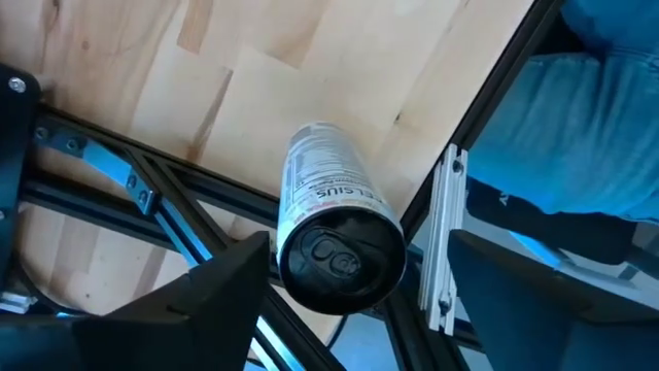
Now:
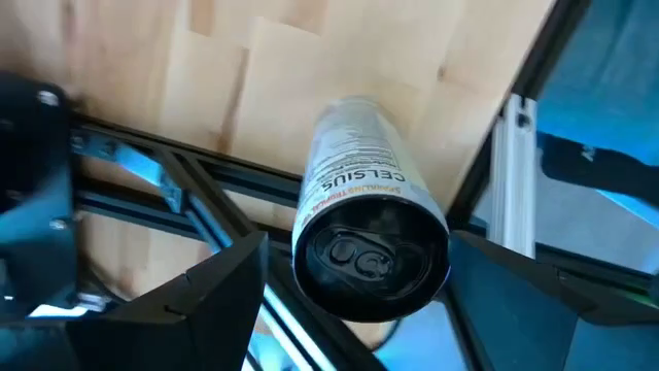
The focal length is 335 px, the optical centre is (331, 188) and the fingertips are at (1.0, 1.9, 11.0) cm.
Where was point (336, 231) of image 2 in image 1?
[322, 232]
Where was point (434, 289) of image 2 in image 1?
[386, 288]
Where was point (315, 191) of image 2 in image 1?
[309, 196]
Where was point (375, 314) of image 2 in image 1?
[336, 308]
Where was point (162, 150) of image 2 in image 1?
[132, 152]
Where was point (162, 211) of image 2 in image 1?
[120, 212]
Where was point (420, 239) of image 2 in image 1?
[384, 248]
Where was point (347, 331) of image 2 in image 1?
[308, 331]
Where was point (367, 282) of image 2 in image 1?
[336, 279]
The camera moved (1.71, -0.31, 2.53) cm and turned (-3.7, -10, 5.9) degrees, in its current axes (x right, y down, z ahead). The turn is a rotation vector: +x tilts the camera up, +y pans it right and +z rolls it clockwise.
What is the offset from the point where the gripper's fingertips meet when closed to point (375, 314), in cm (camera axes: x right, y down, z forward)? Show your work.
Match in image 1: (336, 308)
Lens distortion: small
Without the rotation = (336, 308) rotated by (3.7, 10, -5.9) degrees = (406, 282)
Shift in y = 282 - 314 = -32 px
Pixels from centre = 282 - 188 = 94 px
Depth = (focal length * move down - pixels from centre * move ahead) / shift = (335 * (-0.31) - 94 * 2.53) / (-32) = (-103.85 - 237.82) / (-32) = -341.67 / (-32) = 10.7 cm
Right of the camera = (x - centre x) * depth / focal length = (375 - 331) * 10.7 / 335 = 1.4 cm
Down from the camera = (y - centre y) * depth / focal length = (314 - 188) * 10.7 / 335 = 4.0 cm
Offset = (right, down, depth) - fingertips = (1.4, 4.0, 10.7) - (1.0, 1.9, 11.0) = (0.4, 2.1, -0.3) cm
Between the fingers? no
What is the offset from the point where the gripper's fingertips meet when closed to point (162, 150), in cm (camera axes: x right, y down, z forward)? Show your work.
Match in image 1: (132, 152)
Lens distortion: small
Without the rotation = (132, 152) rotated by (3.7, 10, -5.9) degrees = (200, 150)
Shift in x = 200 - 162 = 38 px
Pixels from centre = 200 - 331 = -131 px
Depth = (focal length * move right - pixels from centre * move ahead) / shift = (335 * 1.71 - (-131) * 2.53) / 38 = (572.85 - (-331.43)) / 38 = 904.28 / 38 = 23.8 cm
Right of the camera: about -12.2 cm
Down from the camera: about -2.7 cm
Offset = (right, down, depth) - fingertips = (-12.2, -2.7, 23.8) - (1.0, 1.9, 11.0) = (-13.2, -4.6, 12.8) cm
Between the fingers? no
